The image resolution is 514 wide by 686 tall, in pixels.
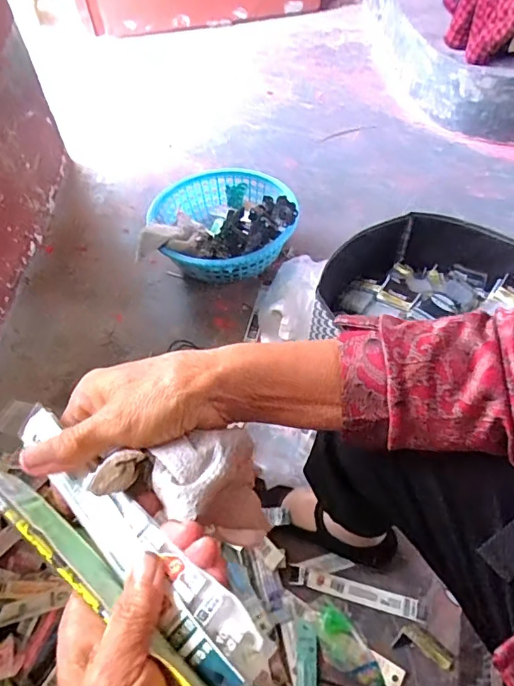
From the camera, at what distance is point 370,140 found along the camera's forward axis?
1420 mm

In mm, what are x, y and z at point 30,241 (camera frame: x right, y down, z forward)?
(-561, -252, 1205)

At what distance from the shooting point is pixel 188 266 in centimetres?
101.1

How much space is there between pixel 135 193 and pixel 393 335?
119.7 centimetres

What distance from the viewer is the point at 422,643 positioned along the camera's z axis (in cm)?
64.1

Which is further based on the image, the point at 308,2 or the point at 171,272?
the point at 308,2

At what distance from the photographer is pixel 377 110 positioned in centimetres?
152.0

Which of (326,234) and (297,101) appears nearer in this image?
(326,234)

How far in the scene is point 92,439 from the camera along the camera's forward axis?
0.26 metres

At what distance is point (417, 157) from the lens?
4.456 ft

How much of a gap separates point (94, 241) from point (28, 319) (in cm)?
28.7

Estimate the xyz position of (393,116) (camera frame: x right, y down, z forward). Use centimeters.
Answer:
(41.9, -69.6, 149.8)

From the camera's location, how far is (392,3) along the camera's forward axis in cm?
176.1

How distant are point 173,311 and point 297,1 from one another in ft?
5.59

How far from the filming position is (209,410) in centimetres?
28.2

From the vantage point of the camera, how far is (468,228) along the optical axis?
2.887 feet

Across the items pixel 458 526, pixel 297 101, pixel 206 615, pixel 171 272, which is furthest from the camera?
pixel 297 101

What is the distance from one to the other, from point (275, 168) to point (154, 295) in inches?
22.58

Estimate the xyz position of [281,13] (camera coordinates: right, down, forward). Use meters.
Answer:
(0.103, -1.394, 2.063)

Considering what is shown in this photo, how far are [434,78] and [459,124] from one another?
0.15m

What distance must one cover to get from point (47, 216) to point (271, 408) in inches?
46.83

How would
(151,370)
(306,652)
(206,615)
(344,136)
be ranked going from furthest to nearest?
(344,136), (306,652), (151,370), (206,615)

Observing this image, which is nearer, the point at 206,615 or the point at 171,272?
the point at 206,615
